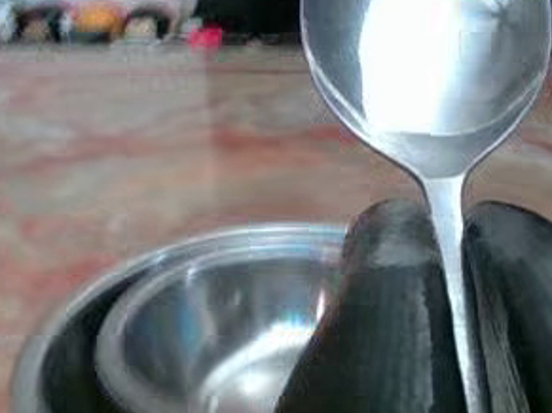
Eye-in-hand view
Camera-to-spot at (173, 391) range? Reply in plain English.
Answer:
The depth of the spot at (173, 391) is 26.6 cm.
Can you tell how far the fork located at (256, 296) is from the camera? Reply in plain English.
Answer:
I can't see the fork here.
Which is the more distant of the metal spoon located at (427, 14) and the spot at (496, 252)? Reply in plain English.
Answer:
Of the metal spoon located at (427, 14) and the spot at (496, 252), the more remote from the camera is the metal spoon located at (427, 14).
